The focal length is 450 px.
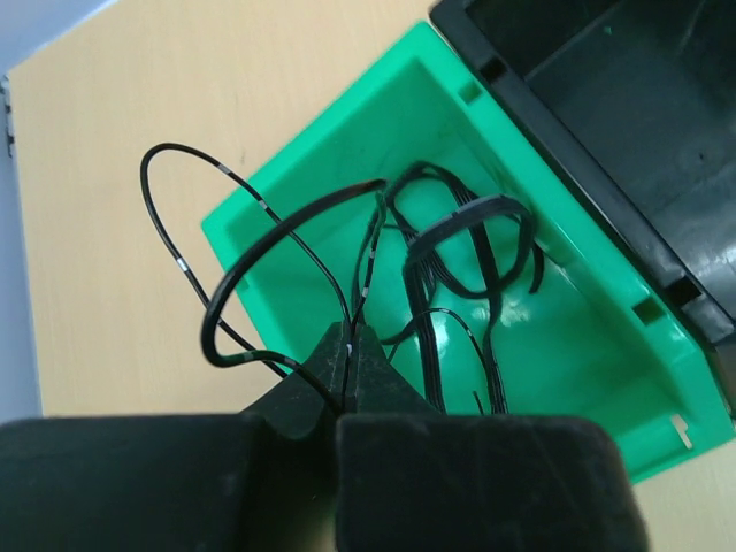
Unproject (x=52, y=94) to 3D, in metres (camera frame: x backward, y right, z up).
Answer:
(-0.356, -0.255, 0.150)

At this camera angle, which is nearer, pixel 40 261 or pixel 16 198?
pixel 40 261

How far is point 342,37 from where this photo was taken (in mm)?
258

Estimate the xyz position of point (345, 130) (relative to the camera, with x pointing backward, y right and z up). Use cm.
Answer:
(-17.4, -1.0, 5.9)

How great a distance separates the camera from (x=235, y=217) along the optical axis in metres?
0.18

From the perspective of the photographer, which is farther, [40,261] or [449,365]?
[40,261]

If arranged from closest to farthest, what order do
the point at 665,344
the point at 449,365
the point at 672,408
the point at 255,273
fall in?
1. the point at 665,344
2. the point at 672,408
3. the point at 255,273
4. the point at 449,365

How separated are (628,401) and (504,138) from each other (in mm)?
116

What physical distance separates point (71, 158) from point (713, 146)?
1.338 feet

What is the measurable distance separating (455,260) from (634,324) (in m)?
0.10

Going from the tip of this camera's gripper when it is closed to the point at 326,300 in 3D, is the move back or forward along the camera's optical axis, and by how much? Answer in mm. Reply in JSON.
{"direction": "forward", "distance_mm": 76}

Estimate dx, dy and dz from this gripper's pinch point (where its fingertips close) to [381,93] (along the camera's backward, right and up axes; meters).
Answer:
(-0.017, 0.010, 0.086)

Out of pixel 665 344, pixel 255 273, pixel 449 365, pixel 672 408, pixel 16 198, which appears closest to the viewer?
pixel 665 344

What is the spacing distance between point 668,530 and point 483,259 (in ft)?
0.45

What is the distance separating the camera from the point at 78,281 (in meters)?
0.33

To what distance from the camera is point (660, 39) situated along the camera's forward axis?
19.4 cm

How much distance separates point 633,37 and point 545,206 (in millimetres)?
122

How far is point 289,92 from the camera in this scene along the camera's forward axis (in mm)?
270

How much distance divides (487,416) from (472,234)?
0.19 metres

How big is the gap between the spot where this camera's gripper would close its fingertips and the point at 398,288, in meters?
0.09

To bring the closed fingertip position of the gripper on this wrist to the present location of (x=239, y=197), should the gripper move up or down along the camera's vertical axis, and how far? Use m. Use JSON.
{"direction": "up", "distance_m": 0.051}

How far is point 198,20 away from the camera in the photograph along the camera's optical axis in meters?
0.30

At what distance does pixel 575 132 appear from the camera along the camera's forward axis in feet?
0.67

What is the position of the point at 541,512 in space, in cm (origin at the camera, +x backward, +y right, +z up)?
(-3.0, 1.1, -1.5)

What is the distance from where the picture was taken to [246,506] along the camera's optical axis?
0.120 feet

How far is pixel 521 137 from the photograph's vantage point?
0.14 m
